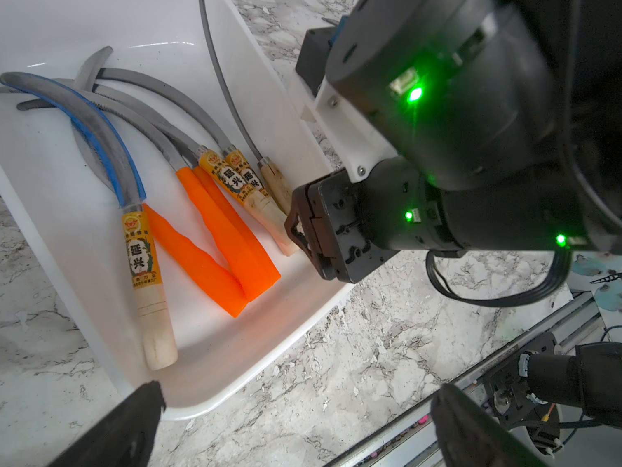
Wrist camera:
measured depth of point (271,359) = 0.22 m
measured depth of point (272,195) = 0.33 m
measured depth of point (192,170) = 0.29 m
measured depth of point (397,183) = 0.15 m
